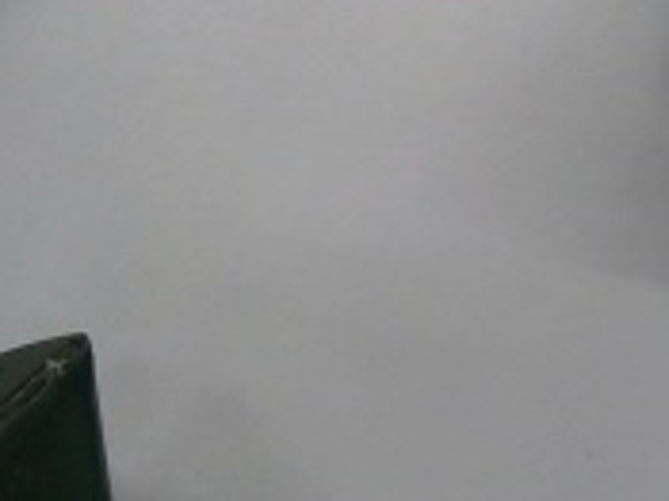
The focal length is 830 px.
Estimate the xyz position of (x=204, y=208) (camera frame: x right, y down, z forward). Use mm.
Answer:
(-20, -6, 137)

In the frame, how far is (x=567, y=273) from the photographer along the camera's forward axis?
0.120 m

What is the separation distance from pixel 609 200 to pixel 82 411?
86 mm

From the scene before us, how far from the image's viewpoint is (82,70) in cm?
16.5

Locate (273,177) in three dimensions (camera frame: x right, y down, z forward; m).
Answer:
(-0.009, -0.012, 0.140)

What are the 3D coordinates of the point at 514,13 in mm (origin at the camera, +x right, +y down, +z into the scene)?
(36, -47, 168)

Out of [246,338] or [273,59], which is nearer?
[246,338]

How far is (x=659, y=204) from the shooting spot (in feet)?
0.419

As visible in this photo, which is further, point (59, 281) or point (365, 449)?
point (59, 281)

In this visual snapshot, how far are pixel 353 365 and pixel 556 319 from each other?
0.029m

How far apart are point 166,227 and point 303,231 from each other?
0.071ft

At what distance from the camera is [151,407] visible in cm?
11.1

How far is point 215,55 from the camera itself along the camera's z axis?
0.165m

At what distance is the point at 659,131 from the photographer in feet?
0.458

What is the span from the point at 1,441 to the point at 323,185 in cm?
7.7

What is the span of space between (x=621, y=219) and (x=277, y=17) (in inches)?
3.29

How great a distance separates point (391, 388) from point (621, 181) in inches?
2.13

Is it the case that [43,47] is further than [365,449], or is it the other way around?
[43,47]

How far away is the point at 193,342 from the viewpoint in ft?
0.388

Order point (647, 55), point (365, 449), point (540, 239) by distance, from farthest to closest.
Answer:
point (647, 55) → point (540, 239) → point (365, 449)

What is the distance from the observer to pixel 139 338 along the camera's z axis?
12.0 centimetres

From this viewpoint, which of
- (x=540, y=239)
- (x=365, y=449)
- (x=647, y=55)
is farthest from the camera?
(x=647, y=55)

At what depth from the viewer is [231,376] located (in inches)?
4.47
